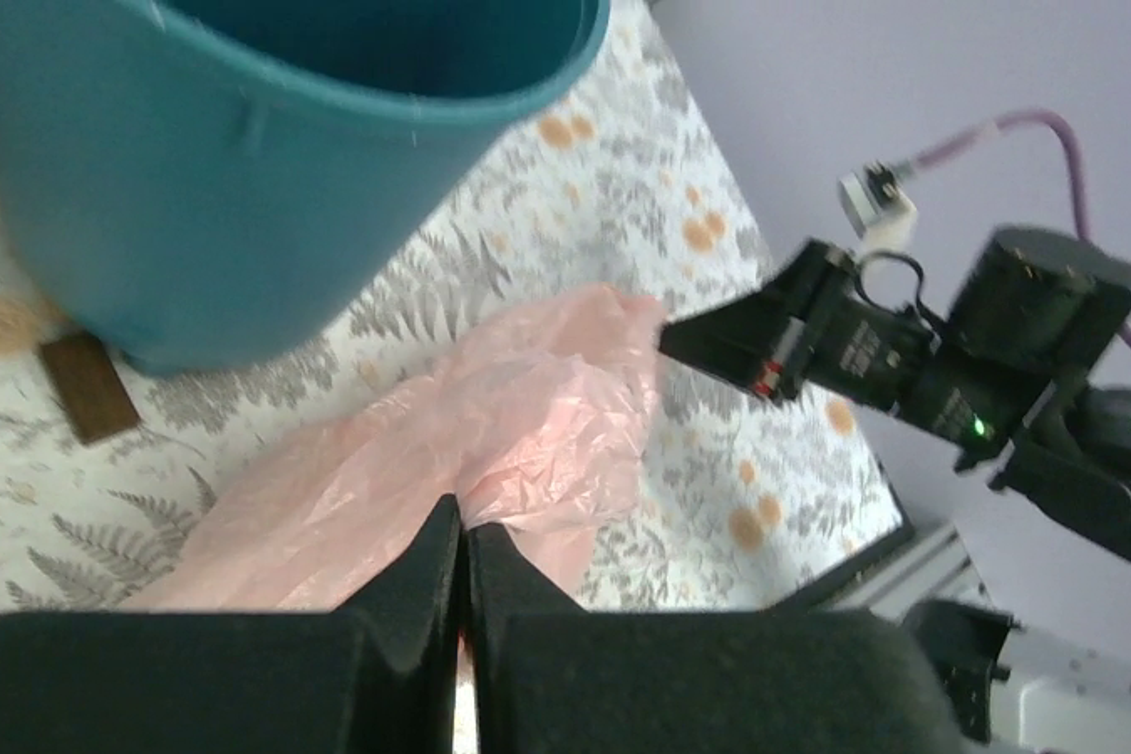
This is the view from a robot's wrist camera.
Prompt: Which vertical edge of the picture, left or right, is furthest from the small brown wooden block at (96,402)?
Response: right

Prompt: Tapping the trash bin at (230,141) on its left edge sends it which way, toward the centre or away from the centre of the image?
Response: toward the centre

